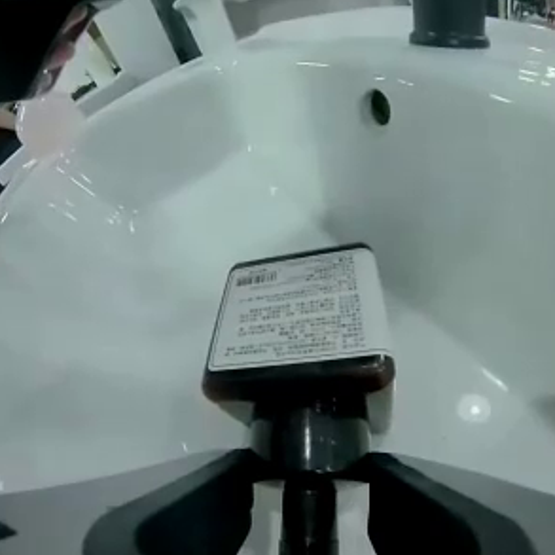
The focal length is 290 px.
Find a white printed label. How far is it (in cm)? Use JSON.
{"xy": [305, 309], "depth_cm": 9.5}
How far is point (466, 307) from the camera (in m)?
0.14
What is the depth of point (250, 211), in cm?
25.9
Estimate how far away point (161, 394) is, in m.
0.18
